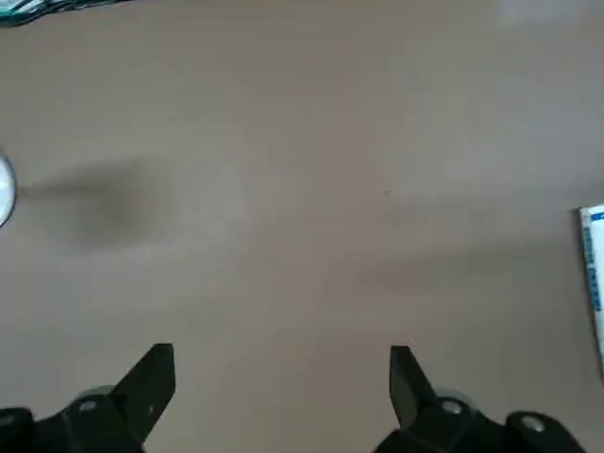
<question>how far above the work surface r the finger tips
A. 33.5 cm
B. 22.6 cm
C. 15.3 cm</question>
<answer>A</answer>
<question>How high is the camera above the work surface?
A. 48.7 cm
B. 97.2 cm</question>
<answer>A</answer>
